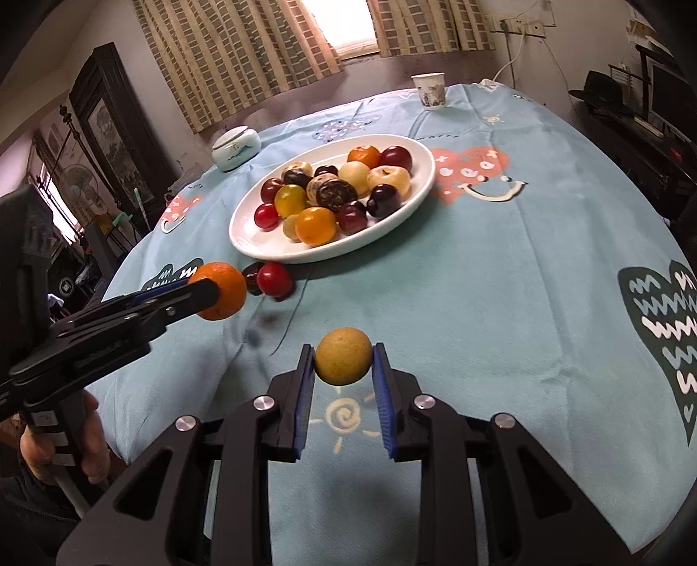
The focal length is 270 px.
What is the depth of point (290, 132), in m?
0.621
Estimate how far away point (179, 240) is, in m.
0.424
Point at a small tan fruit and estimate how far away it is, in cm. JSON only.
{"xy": [343, 356], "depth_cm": 10.8}
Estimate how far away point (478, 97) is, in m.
0.451
